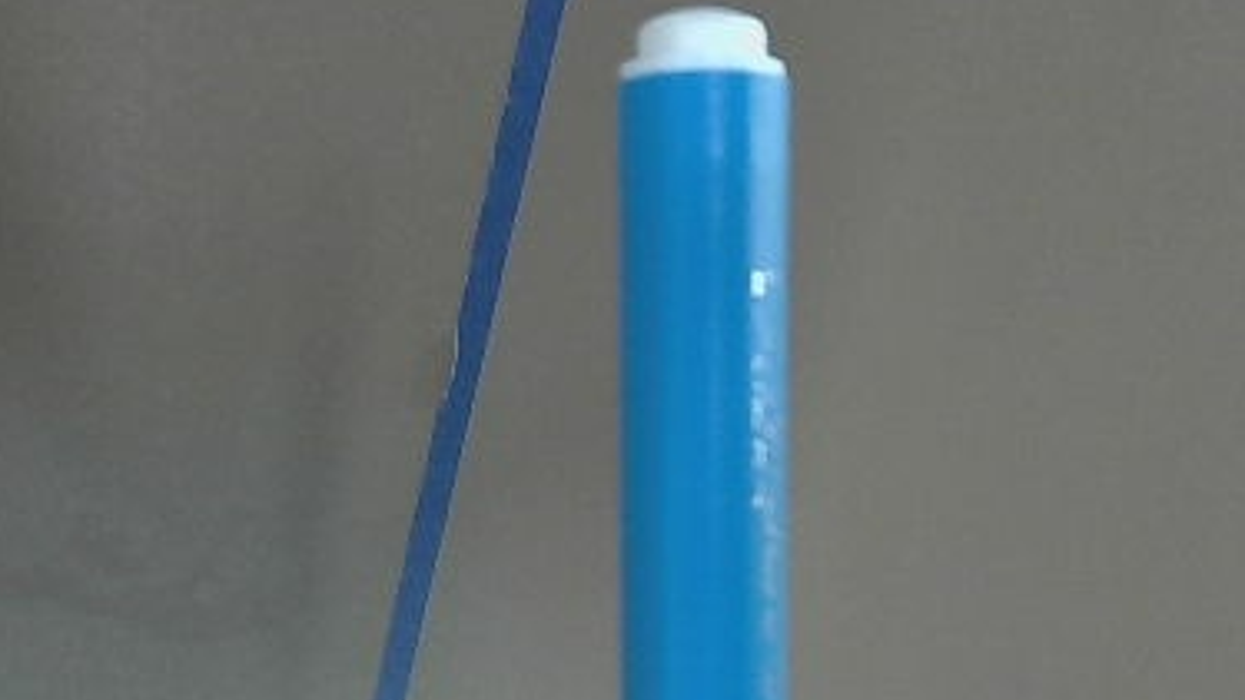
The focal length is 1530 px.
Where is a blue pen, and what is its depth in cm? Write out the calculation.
Pixel: (702, 84)
Edges: (625, 554), (785, 554)
Size in pixels = 785 - 625 = 160 px
Physical size: about 1.5 cm
Depth = focal length * physical size / size in pixels = 1530 * 1.5 / 160 = 14.3 cm
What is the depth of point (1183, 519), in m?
0.52
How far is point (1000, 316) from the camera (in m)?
0.47
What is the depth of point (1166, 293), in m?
0.47
